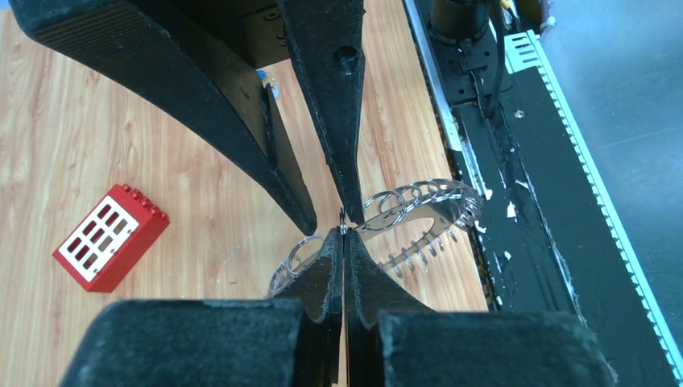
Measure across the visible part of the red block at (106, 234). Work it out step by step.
Actual span ≈ 6.9 cm
Endpoints: (86, 216), (136, 261)
Apparent span = √((136 - 86)² + (261 - 216)²) = 67 px
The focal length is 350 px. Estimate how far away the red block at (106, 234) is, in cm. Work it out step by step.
Distance from the camera = focal length · actual span / apparent span = 350 · 6.9 / 67 = 36.0 cm
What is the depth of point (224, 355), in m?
0.031
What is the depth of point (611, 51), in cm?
37.5
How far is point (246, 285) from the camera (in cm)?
35.3
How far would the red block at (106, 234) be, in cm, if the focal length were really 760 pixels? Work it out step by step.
Distance from the camera = focal length · actual span / apparent span = 760 · 6.9 / 67 = 78.3 cm
